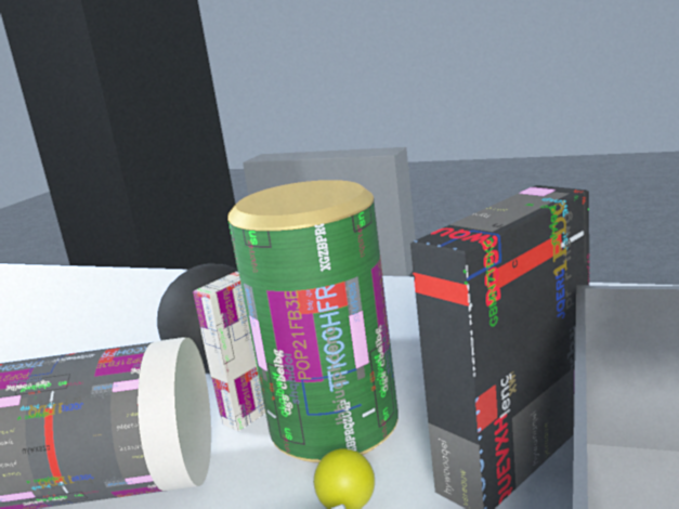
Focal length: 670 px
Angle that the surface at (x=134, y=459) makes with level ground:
90 degrees
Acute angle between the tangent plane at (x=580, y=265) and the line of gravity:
0 degrees
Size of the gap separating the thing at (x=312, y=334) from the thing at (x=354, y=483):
0.014 metres
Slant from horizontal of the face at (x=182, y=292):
38 degrees
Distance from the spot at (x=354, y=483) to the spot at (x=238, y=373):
0.099 metres
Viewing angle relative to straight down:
71 degrees
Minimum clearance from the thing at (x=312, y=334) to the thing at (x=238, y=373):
0.008 metres
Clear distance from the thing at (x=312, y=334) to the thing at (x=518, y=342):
0.039 metres
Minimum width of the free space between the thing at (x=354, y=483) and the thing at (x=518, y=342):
0.024 metres
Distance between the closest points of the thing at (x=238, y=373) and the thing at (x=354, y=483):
0.073 metres
